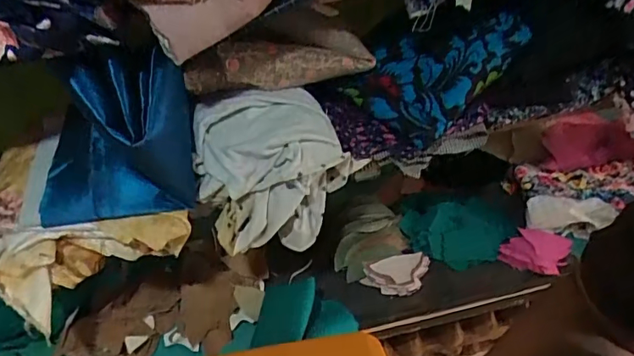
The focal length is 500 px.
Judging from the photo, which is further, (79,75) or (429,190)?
(429,190)

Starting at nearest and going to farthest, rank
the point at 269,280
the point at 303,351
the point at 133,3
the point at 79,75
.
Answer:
the point at 133,3, the point at 79,75, the point at 303,351, the point at 269,280

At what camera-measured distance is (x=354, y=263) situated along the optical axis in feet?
2.694

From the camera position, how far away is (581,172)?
2.908 feet

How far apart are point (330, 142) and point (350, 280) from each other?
0.284 m

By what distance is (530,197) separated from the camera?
81.3 centimetres

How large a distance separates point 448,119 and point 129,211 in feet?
1.330

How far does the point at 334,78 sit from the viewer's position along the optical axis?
2.230 ft

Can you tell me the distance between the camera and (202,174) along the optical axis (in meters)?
0.625

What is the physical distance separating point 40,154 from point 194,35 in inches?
11.37

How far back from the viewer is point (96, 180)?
598 millimetres

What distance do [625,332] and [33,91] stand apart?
0.695m

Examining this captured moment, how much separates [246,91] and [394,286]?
377 mm

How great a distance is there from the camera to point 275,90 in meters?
0.647

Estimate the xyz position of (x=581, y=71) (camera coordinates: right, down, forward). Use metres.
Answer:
(0.363, -0.146, 0.681)

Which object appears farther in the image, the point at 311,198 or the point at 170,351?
the point at 170,351

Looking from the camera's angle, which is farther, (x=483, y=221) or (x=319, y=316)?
(x=483, y=221)

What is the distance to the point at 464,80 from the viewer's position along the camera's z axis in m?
0.616

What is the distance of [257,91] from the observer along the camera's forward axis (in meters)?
0.642

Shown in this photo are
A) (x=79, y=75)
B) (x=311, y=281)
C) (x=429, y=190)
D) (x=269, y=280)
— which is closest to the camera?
(x=79, y=75)

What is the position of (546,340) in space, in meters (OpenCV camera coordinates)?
(0.164, 0.116, 0.355)

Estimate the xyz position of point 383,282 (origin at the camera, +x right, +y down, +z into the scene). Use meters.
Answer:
(0.106, 0.166, 0.791)

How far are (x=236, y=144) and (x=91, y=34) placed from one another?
0.194m
